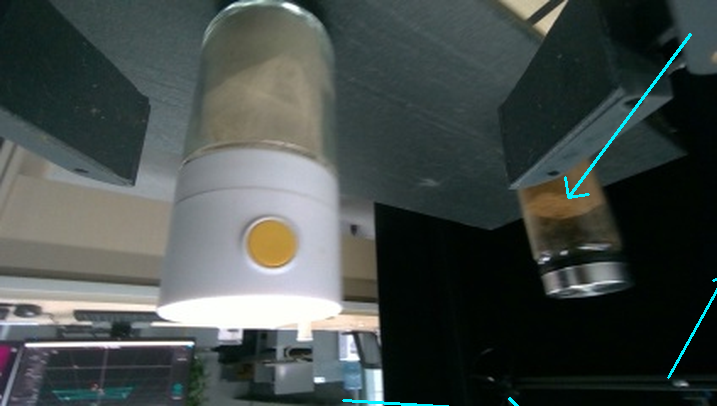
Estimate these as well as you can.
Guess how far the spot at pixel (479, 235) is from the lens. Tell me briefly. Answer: That's 140.1 cm.
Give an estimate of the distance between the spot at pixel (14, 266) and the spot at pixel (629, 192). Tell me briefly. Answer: Roughly 185.2 cm.
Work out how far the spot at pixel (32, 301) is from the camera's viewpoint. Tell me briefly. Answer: Estimated at 114.0 cm.
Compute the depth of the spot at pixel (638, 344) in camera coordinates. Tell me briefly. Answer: Close to 101.5 cm.
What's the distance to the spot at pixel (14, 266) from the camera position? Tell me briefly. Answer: Estimated at 111.6 cm.
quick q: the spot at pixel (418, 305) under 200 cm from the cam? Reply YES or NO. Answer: YES.
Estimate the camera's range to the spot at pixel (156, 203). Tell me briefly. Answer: Estimated at 141.9 cm.
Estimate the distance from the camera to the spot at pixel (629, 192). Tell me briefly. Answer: That's 105.6 cm.
